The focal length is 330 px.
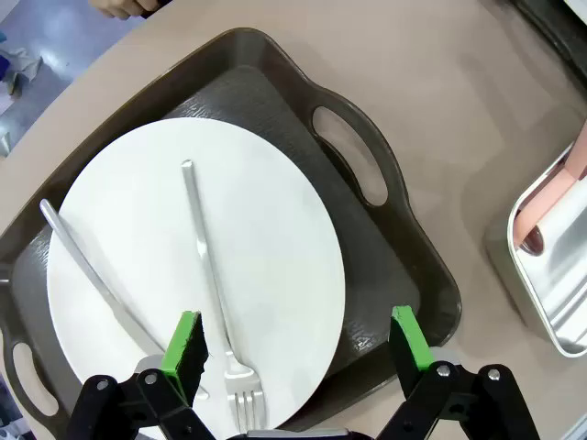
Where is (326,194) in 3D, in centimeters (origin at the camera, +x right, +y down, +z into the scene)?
(2.5, -2.2, 24.6)

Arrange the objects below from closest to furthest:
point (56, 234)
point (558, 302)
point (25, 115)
point (558, 302) → point (56, 234) → point (25, 115)

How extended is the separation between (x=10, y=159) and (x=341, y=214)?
0.389 m

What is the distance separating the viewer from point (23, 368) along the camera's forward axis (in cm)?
26.4

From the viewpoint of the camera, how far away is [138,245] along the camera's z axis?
0.250m

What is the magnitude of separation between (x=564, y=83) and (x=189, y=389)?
389mm

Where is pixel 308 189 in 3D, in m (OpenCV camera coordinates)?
(0.011, -0.024, 0.223)

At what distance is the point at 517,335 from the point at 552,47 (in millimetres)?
291

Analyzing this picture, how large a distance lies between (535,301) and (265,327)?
0.184 meters

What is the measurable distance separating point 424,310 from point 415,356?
137 millimetres

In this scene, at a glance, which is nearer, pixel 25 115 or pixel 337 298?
pixel 337 298

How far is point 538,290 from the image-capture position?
21.6 centimetres

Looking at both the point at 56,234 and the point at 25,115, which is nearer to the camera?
the point at 56,234

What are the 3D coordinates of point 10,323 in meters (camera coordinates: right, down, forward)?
(-0.312, 0.109, 0.263)

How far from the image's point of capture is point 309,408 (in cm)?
21.9

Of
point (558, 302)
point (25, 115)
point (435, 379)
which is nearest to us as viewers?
point (435, 379)

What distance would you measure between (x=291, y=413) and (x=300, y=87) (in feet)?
0.795

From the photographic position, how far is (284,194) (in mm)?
228

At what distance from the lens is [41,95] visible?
1.184 metres

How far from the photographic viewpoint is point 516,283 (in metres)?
0.189

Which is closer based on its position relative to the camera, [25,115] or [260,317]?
[260,317]

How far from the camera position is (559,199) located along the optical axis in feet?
0.570

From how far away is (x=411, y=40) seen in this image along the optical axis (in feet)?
0.829
